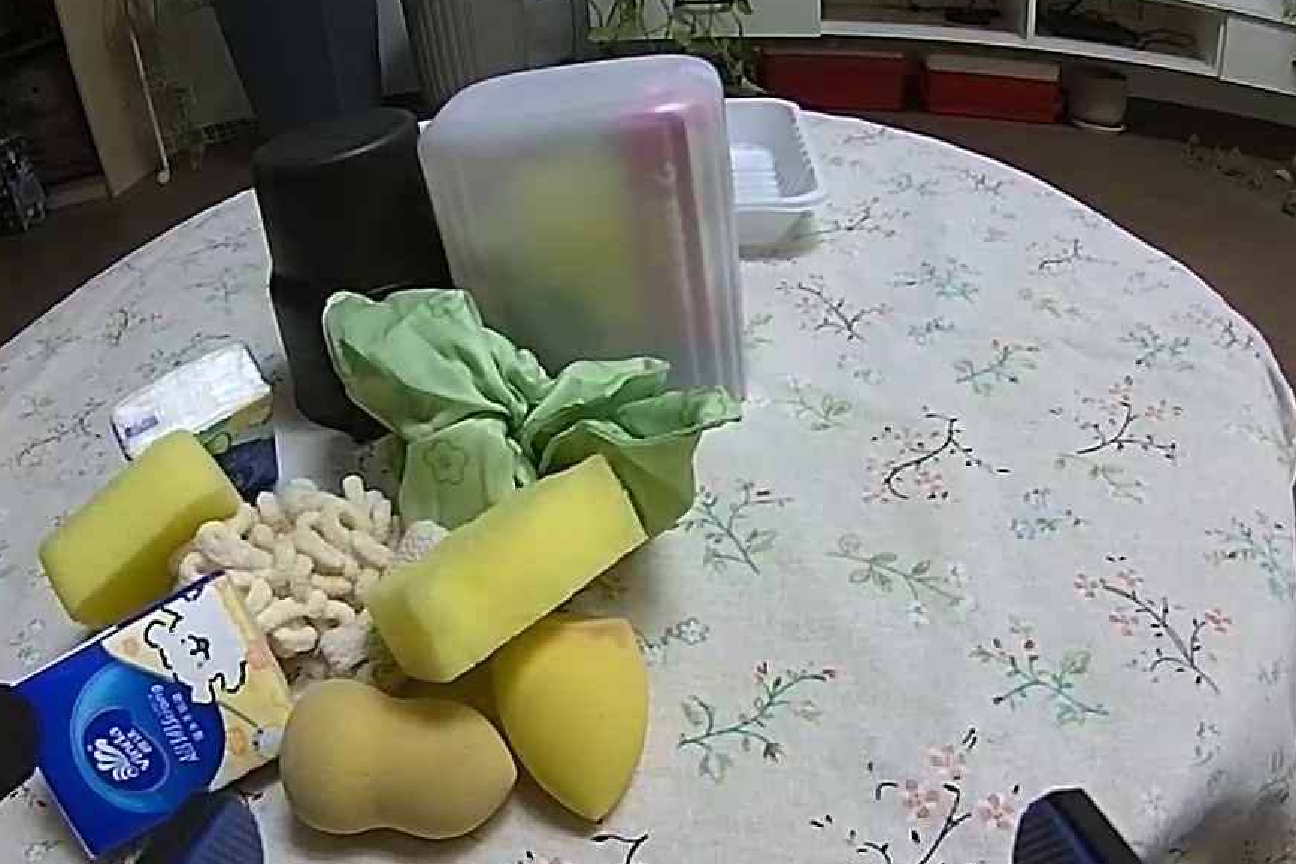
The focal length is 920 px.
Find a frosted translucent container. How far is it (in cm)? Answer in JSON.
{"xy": [577, 185], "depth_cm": 28.2}
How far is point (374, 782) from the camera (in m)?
0.206
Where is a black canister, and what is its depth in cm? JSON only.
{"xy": [345, 205], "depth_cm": 30.8}
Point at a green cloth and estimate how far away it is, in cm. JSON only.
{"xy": [478, 421], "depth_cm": 26.8}
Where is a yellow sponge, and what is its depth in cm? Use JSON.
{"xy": [445, 609], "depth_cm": 19.9}
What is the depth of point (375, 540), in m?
0.267
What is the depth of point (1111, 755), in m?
0.220
